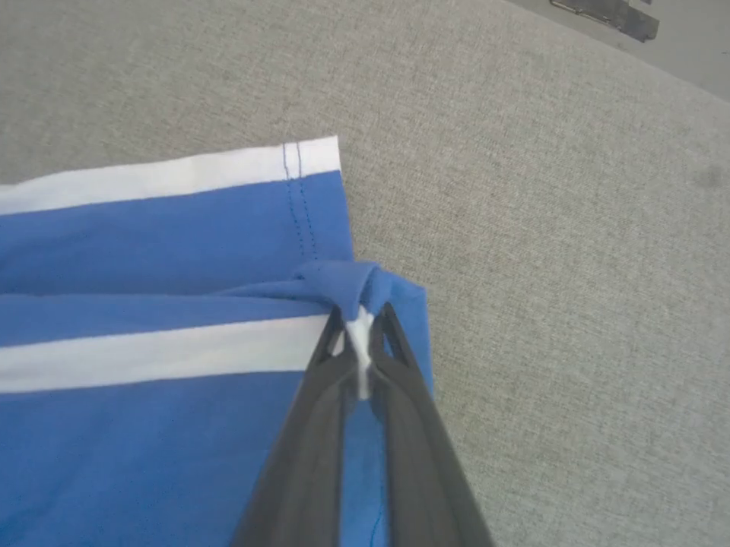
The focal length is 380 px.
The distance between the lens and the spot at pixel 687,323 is 16.0 cm.
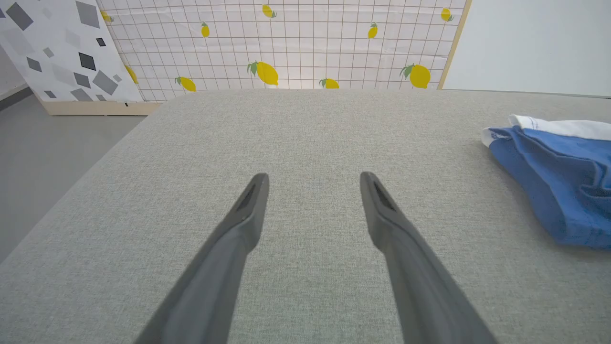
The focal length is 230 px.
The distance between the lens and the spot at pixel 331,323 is 15.3 cm.
